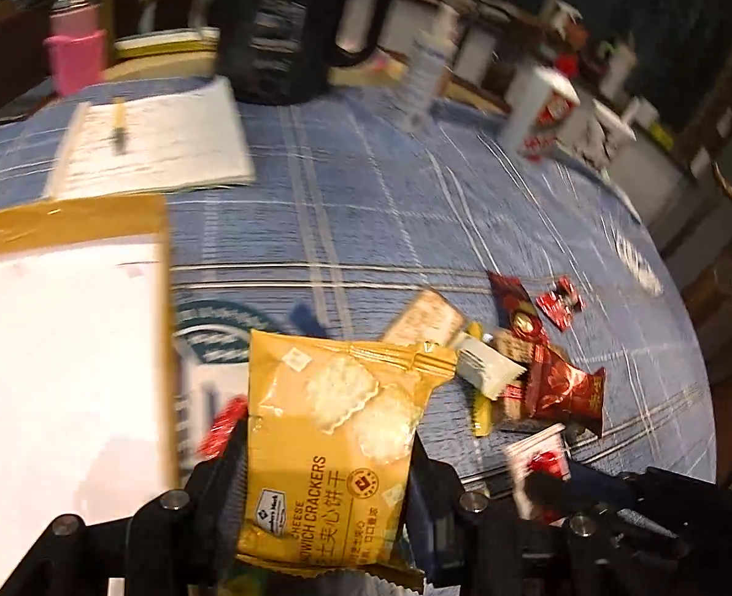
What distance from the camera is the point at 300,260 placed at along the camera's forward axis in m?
0.26

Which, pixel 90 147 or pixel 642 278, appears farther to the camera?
pixel 642 278

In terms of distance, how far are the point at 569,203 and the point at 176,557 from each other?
0.59 metres

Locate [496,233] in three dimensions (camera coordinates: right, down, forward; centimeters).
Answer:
(13.1, -6.5, 36.0)

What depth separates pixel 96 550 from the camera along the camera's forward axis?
0.05 metres

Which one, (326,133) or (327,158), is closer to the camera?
(327,158)

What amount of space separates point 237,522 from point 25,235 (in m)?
0.24

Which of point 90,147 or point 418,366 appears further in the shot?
point 90,147

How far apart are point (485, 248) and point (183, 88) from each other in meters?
0.39

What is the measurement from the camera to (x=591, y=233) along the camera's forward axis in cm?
46.6

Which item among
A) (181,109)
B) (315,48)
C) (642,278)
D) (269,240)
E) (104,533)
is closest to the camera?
(104,533)

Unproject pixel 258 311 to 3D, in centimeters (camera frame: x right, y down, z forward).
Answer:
(-6.6, 0.8, 22.5)

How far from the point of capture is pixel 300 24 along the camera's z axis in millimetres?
328

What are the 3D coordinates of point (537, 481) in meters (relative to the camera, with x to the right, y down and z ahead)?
(0.093, 0.092, 0.167)

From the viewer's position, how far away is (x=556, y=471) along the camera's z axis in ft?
0.58

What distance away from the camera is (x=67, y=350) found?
165 millimetres

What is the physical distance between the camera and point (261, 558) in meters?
0.08

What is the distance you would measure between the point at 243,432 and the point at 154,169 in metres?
0.27

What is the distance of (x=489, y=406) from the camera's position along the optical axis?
0.23 meters

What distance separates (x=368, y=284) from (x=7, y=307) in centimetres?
25.5

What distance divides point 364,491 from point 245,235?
0.21m

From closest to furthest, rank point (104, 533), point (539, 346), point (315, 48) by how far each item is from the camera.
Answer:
point (104, 533) → point (539, 346) → point (315, 48)

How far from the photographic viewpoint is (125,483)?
0.14 metres
